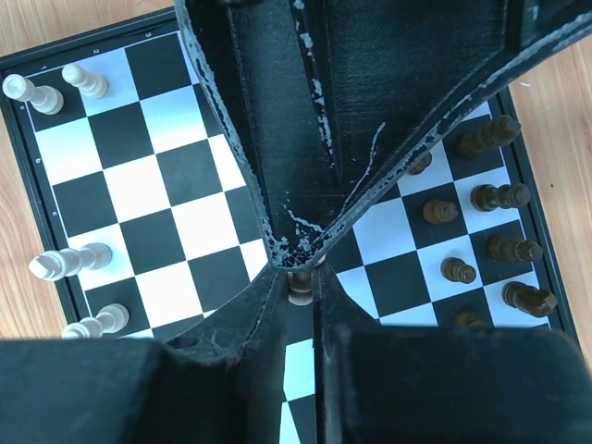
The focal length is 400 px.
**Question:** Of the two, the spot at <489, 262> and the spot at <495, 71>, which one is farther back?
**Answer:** The spot at <489, 262> is further.

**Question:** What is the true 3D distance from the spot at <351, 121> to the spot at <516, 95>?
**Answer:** About 238mm, straight-line.

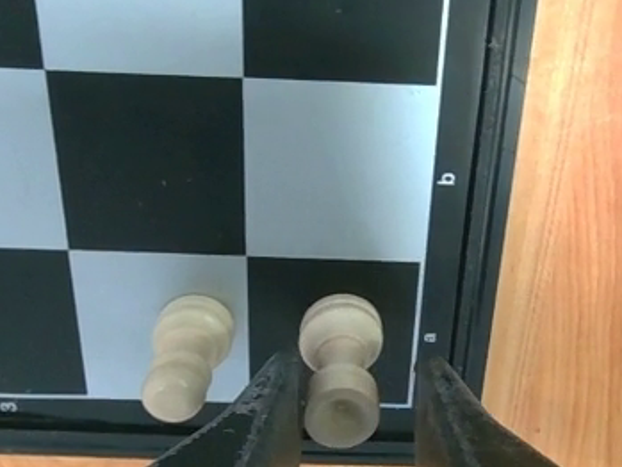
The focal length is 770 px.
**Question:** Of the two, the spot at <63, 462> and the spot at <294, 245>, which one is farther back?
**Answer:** The spot at <63, 462> is further.

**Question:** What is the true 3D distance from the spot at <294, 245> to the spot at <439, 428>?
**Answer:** About 61mm, straight-line.

